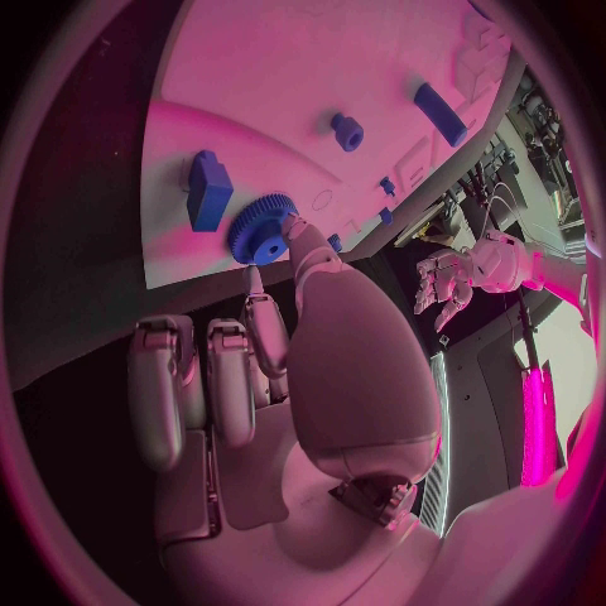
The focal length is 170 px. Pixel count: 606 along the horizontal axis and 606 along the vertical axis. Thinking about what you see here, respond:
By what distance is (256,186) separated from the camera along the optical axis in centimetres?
9.9

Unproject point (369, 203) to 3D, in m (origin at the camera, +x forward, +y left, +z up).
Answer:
(0.220, -0.103, 0.116)

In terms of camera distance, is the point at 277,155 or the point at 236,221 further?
the point at 236,221

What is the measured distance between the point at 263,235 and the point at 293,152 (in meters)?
0.051

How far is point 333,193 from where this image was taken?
6.04 inches

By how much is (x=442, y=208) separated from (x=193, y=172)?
1812 millimetres

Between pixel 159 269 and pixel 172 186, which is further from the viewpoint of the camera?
pixel 159 269

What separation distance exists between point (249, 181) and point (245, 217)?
0.071 ft

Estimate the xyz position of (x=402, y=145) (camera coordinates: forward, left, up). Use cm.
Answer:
(12.9, -10.8, 13.1)

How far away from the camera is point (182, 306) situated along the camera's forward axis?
16.6cm

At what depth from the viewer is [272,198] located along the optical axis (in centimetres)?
11.1

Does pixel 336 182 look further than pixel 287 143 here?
Yes

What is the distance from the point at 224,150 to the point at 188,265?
0.276 feet

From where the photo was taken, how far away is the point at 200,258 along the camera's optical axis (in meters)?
0.124

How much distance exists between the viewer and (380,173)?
16.2 cm

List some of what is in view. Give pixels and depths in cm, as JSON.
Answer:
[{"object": "blue block", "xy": [207, 190], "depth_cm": 5.6}, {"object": "gear", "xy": [261, 230], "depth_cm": 11.8}]

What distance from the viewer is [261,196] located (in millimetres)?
109

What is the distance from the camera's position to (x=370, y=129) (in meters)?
0.087
